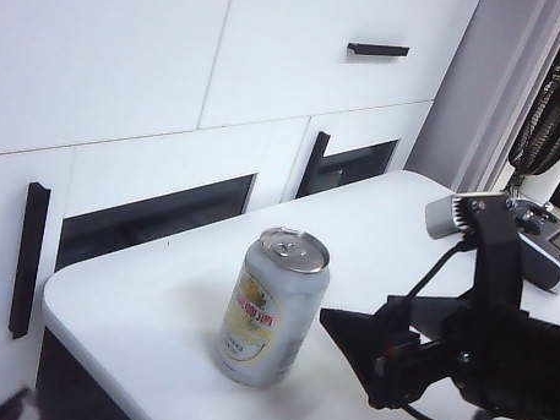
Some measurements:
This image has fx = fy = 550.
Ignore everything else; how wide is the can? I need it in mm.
63 mm
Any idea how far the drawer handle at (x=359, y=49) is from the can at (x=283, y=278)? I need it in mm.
412 mm
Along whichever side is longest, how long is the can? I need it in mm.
126 mm
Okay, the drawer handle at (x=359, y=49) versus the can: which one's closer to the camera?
the can
